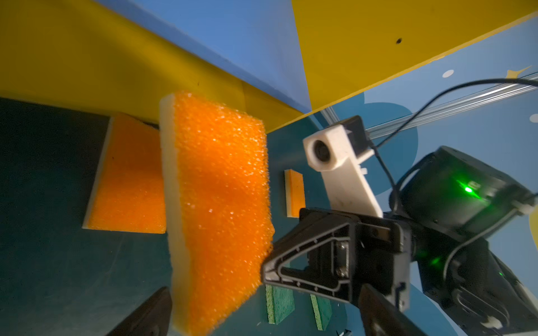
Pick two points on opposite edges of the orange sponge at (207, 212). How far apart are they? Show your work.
True span: about 6.9 cm
Edge pixels: (166, 215), (269, 209)
Span in pixels = sqrt((269 - 166)^2 + (215 - 209)^2) = 103 px
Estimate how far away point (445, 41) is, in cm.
21.8
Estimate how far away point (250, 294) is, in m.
0.12
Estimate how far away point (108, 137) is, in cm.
19.2
